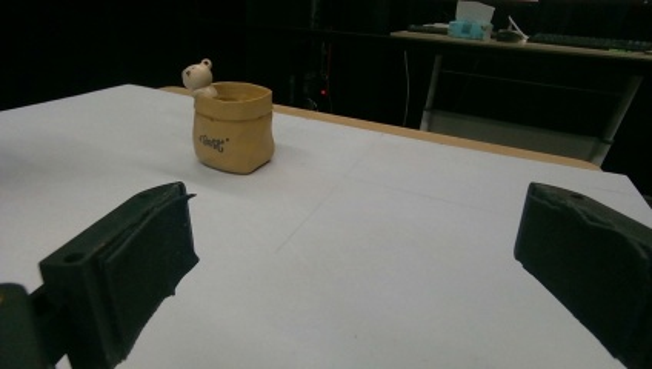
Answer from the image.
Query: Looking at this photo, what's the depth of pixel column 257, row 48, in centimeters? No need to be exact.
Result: From where the picture was taken, pixel column 257, row 48 is about 151 centimeters away.
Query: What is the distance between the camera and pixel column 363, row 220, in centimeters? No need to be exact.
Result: Pixel column 363, row 220 appears at a camera distance of 28 centimeters.
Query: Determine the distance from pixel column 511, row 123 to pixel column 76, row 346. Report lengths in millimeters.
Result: Going straight from pixel column 511, row 123 to pixel column 76, row 346 covers 1810 millimeters.
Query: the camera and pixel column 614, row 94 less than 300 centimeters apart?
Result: yes
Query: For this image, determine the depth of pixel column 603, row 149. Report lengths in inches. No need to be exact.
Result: From the viewpoint of this photo, pixel column 603, row 149 is 55 inches away.
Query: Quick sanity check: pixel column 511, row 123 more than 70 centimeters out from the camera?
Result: yes
